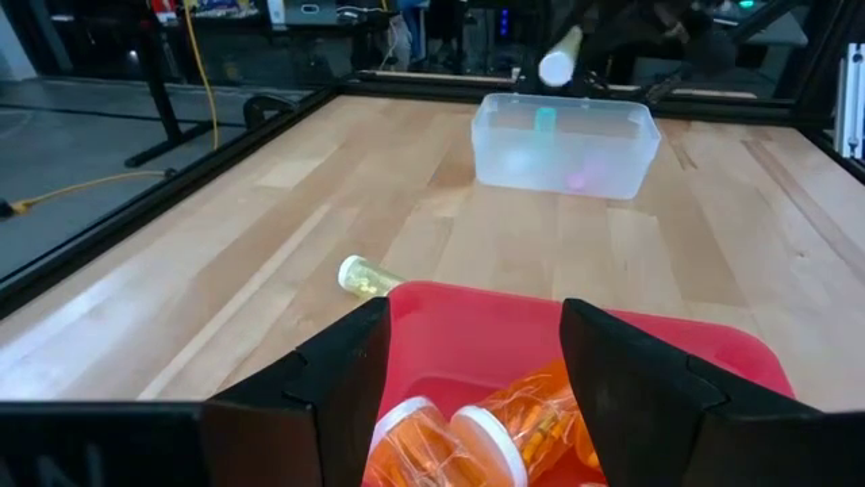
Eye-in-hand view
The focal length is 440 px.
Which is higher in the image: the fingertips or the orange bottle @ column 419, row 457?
the fingertips
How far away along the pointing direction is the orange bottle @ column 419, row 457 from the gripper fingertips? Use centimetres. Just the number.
4.4
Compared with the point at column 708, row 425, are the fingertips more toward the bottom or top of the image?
top
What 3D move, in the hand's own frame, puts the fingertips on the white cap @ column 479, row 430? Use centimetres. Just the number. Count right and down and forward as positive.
[0.8, 8.2, 5.3]
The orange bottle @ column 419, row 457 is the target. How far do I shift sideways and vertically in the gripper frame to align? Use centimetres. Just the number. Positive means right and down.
[-1.7, 8.8]
